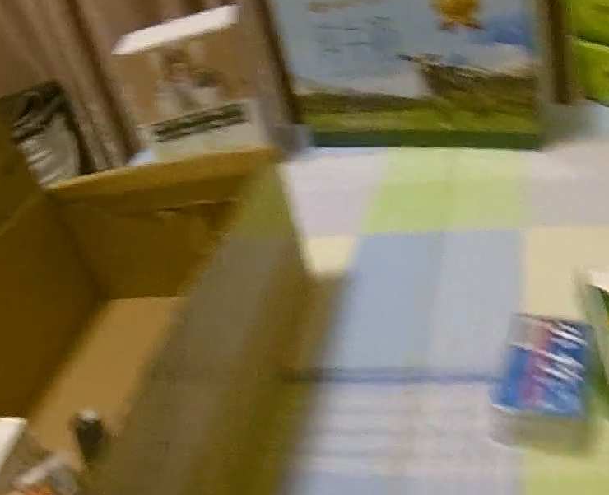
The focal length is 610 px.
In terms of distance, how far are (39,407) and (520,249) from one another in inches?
16.20

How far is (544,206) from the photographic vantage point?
1.738 ft

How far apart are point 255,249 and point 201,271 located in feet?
0.26

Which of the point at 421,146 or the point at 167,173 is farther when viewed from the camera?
the point at 421,146

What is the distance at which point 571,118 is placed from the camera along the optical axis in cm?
67.5

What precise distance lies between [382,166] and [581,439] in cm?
39.8

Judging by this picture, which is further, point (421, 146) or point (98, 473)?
point (421, 146)

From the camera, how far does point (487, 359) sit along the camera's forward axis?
1.294 feet

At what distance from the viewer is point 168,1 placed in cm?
153.9

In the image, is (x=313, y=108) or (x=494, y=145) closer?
(x=494, y=145)

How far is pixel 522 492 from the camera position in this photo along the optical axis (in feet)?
0.99

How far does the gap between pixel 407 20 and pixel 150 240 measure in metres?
0.34

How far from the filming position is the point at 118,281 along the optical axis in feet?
1.78

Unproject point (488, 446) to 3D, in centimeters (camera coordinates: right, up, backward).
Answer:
(10.9, -11.3, -33.5)

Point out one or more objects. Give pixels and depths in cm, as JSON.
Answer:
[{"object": "blue packet", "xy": [546, 366], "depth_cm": 33.6}]

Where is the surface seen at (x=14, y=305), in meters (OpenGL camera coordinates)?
(-0.228, -0.039, -0.448)

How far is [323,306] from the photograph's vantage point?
481mm

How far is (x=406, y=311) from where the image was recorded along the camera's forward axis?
1.487ft
